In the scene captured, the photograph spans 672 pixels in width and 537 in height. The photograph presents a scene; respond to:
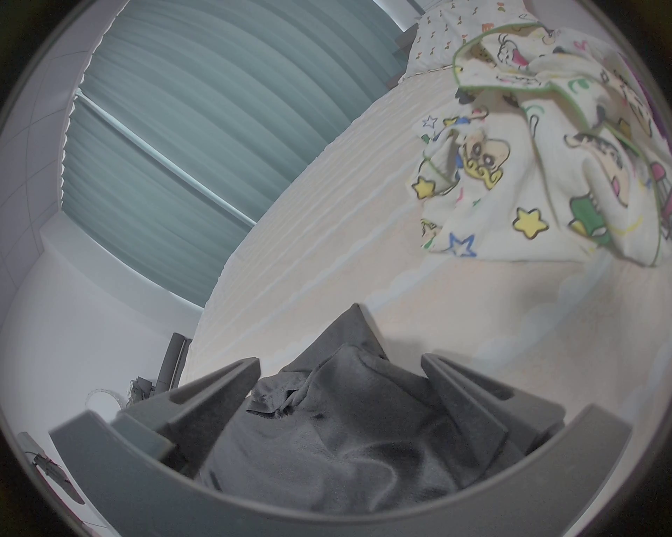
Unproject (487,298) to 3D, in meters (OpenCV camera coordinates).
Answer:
(0.090, 0.017, 0.087)

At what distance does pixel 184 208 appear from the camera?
1.222 meters

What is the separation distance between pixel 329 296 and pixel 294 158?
1266mm

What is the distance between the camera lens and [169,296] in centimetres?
177.8

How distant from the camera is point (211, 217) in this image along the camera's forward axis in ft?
4.363

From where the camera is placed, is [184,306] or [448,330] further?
[184,306]

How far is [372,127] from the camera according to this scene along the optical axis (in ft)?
1.503

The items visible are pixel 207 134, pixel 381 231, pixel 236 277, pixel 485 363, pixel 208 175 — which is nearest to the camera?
pixel 485 363

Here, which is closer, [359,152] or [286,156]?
[359,152]

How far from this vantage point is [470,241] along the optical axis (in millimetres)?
98

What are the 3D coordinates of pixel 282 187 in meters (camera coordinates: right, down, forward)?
(-0.400, -0.614, 1.263)

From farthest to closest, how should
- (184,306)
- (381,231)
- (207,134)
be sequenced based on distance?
(184,306)
(207,134)
(381,231)

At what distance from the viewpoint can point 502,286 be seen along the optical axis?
83 mm

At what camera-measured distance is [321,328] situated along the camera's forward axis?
0.178 meters

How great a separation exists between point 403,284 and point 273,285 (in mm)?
254

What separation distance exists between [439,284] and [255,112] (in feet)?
4.605

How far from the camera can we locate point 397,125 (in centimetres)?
33.3

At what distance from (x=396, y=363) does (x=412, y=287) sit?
55 mm

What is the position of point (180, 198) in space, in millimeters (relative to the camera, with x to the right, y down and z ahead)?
(-1281, -586, 1152)

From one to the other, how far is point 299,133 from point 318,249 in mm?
1172

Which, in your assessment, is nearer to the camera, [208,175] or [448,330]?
[448,330]

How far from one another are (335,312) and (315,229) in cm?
18.8

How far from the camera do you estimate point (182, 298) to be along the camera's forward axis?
6.272ft
